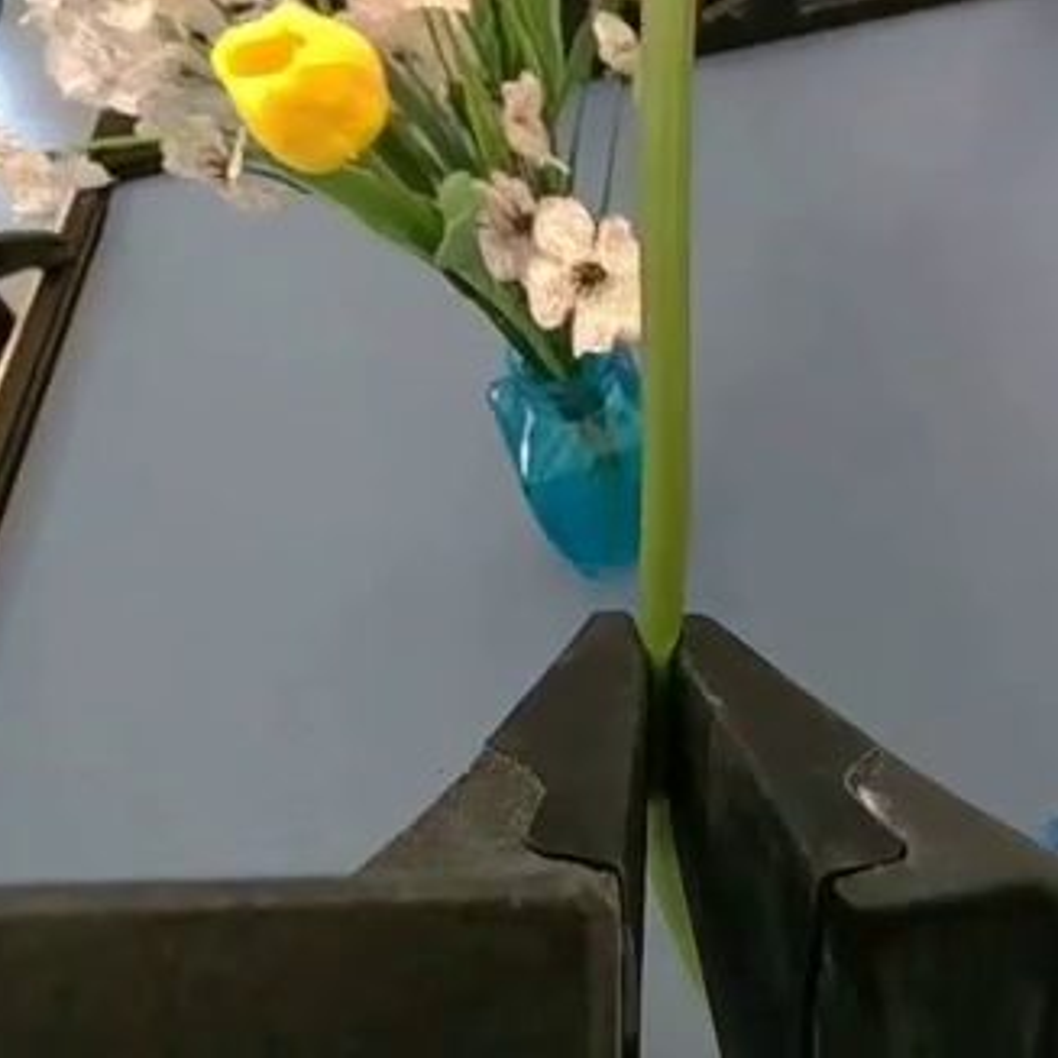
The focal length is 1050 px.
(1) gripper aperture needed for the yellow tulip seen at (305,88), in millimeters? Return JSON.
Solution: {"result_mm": 35}
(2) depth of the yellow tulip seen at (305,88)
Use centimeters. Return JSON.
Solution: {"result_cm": 22.4}
